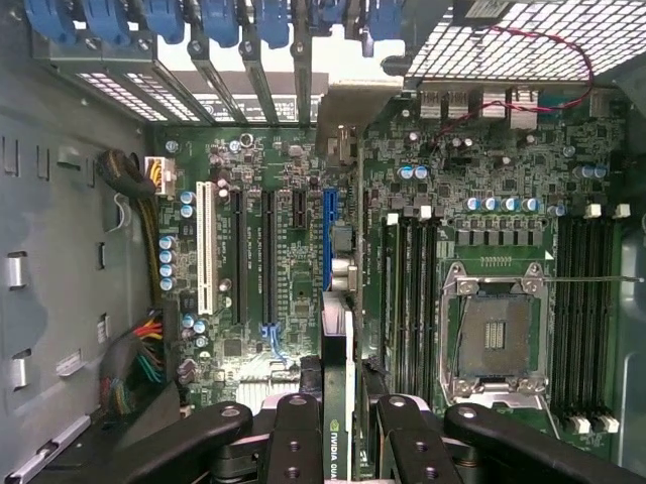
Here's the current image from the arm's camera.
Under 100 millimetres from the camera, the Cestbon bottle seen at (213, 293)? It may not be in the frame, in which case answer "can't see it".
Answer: can't see it
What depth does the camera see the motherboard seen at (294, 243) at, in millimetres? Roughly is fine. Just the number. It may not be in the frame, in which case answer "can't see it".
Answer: 270
